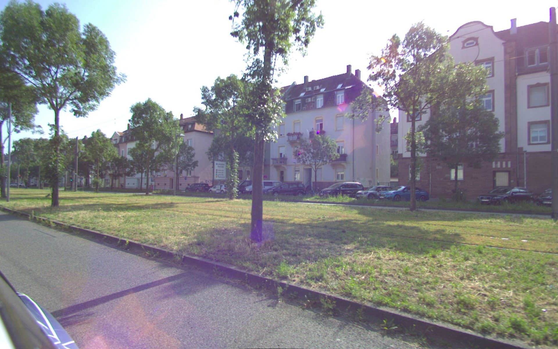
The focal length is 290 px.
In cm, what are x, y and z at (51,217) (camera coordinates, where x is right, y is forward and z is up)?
(-845, 1097, -160)

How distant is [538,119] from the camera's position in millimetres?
26922

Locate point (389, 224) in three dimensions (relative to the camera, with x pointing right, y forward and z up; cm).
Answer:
(369, 933, -161)

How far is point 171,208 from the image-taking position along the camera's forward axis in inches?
597

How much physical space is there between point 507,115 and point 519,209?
14.9m

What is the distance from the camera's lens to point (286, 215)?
11.9 m

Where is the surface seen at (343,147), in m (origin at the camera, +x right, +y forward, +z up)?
(9.31, 39.18, 3.44)

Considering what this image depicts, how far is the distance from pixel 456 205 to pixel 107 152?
38.8m

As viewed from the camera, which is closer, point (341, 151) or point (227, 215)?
point (227, 215)

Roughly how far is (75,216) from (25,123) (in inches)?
613

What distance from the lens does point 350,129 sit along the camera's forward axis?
3841cm

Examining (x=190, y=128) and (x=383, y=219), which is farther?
(x=190, y=128)

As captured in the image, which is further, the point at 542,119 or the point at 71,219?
the point at 542,119

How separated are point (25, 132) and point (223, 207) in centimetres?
2071

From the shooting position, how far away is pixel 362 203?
938 inches

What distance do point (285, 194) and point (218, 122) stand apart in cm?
976

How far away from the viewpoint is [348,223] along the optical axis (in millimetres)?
9762

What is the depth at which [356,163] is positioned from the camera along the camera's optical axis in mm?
38014

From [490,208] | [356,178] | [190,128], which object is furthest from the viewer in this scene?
[190,128]

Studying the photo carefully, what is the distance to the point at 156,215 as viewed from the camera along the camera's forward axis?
12.0m

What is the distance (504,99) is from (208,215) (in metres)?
31.2

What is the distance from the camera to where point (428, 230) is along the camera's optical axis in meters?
8.48

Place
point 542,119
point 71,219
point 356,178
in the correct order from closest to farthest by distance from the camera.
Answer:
point 71,219, point 542,119, point 356,178
